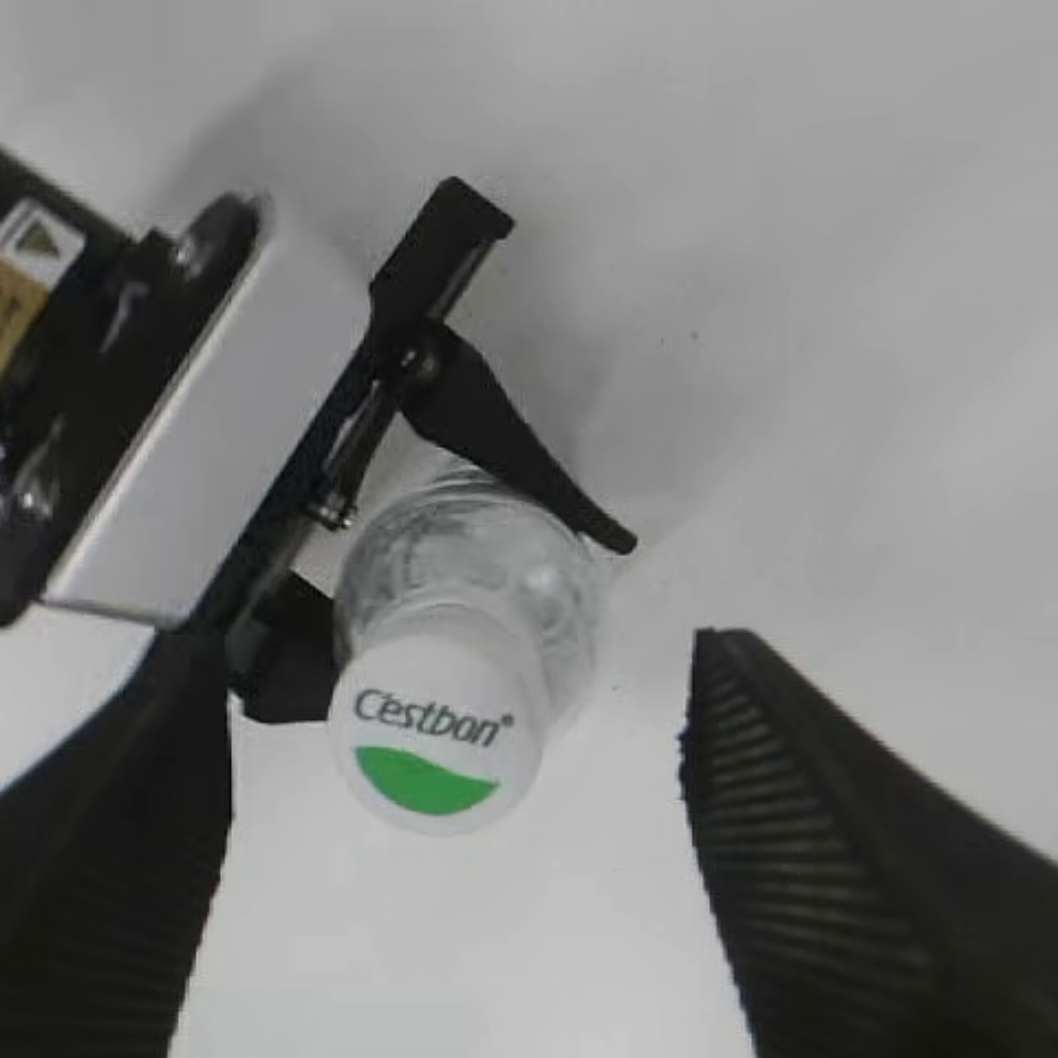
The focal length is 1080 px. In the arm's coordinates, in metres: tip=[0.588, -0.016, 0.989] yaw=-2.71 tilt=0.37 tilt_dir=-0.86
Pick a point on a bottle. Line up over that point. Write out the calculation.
Bottle: pixel (468, 596)
Going straight down, the gripper lands at: (488, 644)
Error right in the image: about -0.004 m
Error up in the image: about 0.004 m
Image right, in the arm's axes = (cos(yaw), sin(yaw)) = (cos(-2.71), sin(-2.71)) = (-0.908, -0.418)
Image up, in the arm's axes = (-sin(yaw), cos(yaw)) = (0.418, -0.908)
Move = error right * image right + error up * image up = -0.004 * (-0.908, -0.418) + 0.004 * (0.418, -0.908) = (0.005, -0.002) m
Target = tip + move = (0.588, -0.016) + (0.005, -0.002) = (0.593, -0.018) m
Length of the move = sqrt(0.005^2 + (-0.002)^2) = 0.005 m
Lined up before moving (within 0.02 m)? 0.005 < 0.02, so yes
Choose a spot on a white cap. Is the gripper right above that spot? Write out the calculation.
White cap: pixel (439, 706)
Going straight down, the gripper lands at: (488, 644)
Error right in the image: about -0.006 m
Error up in the image: about -0.008 m
Image right, in the arm's axes = (cos(yaw), sin(yaw)) = (cos(-2.71), sin(-2.71)) = (-0.908, -0.418)
Image up, in the arm's axes = (-sin(yaw), cos(yaw)) = (0.418, -0.908)
Move = error right * image right + error up * image up = -0.006 * (-0.908, -0.418) + (-0.008) * (0.418, -0.908) = (0.002, 0.010) m
Target = tip + move = (0.588, -0.016) + (0.002, 0.010) = (0.590, -0.006) m
Length of the move = sqrt(0.002^2 + 0.010^2) = 0.010 m
Lined up (within 0.02 m)? 0.010 < 0.02, so yes
